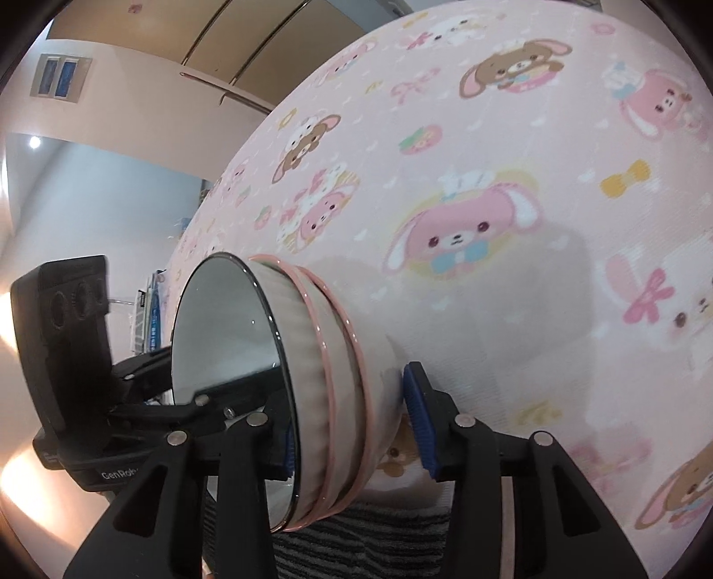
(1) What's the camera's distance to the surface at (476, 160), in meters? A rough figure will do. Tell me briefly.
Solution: The surface at (476, 160) is at a depth of 0.12 m.
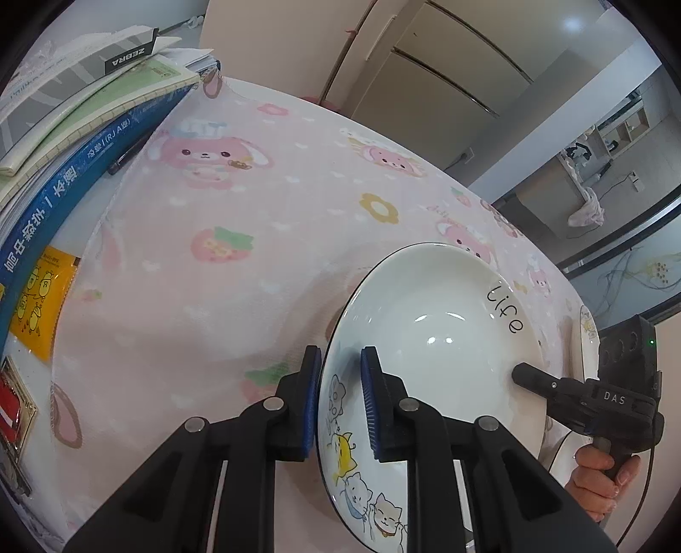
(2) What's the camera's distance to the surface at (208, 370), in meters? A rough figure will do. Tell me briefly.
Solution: The surface at (208, 370) is at a depth of 0.10 m.
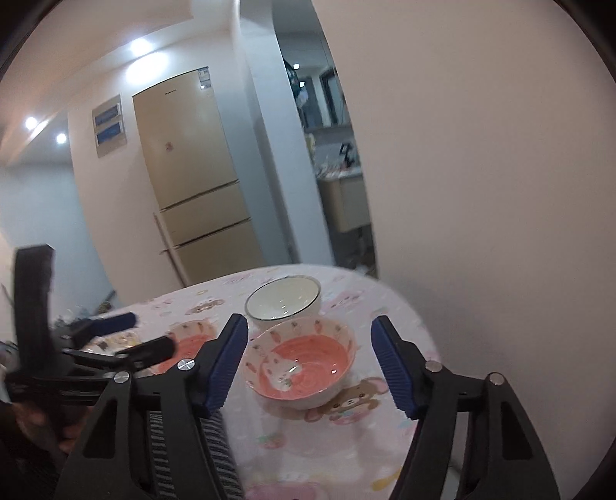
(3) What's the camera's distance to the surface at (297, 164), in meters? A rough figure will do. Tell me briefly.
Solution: The surface at (297, 164) is at a depth of 1.45 m.
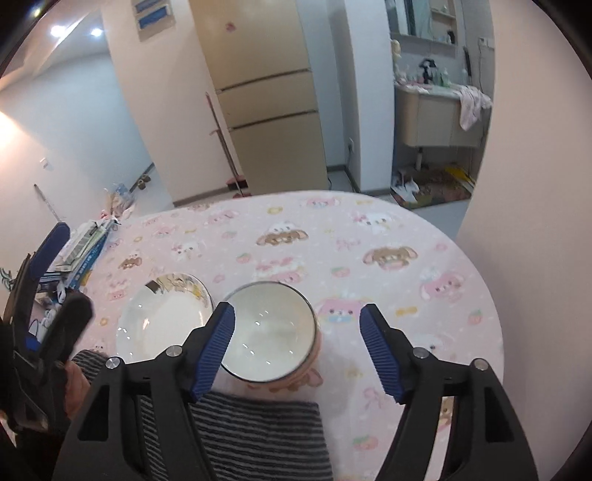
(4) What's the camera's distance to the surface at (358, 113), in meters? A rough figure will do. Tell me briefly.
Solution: The surface at (358, 113) is at a depth of 1.16 m.
